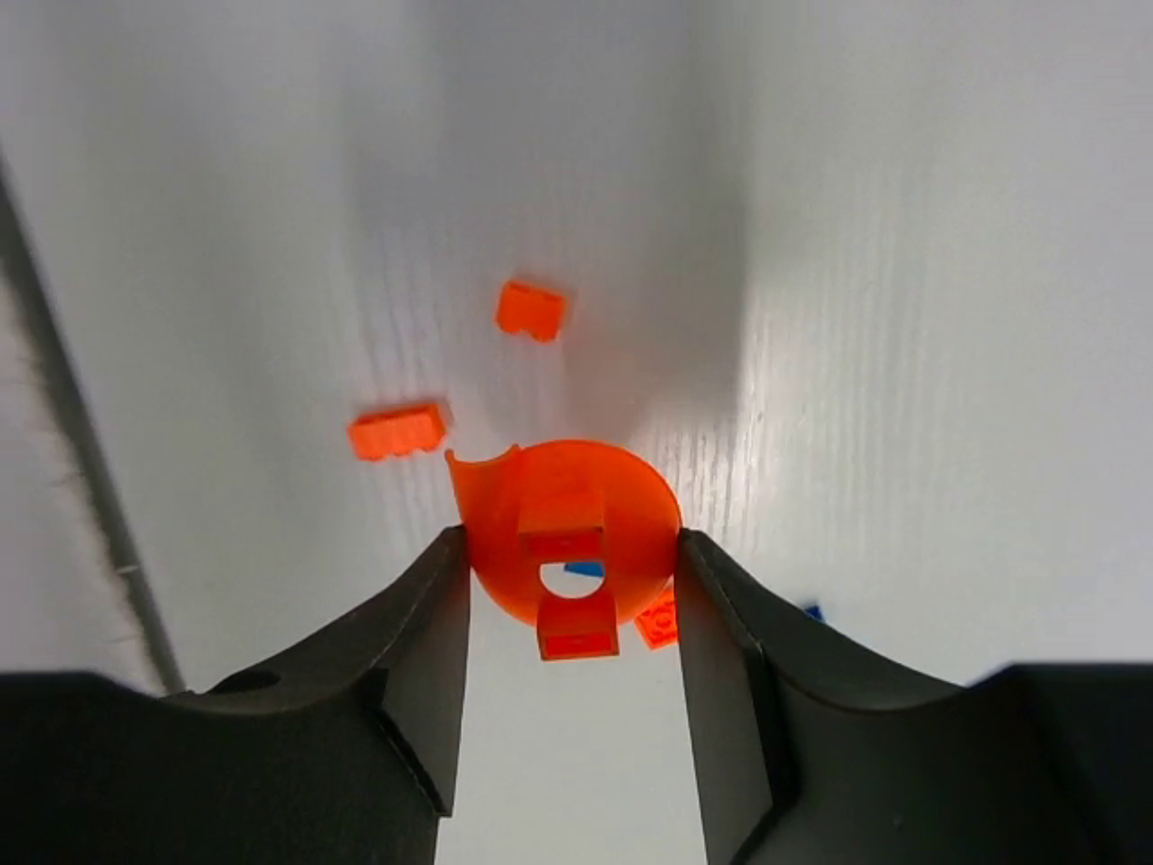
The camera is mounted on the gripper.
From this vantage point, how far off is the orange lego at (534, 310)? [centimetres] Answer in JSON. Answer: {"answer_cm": 17.3}
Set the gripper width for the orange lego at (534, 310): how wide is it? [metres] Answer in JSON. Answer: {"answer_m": 0.011}
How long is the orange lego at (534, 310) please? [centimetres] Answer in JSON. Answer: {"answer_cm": 1.5}
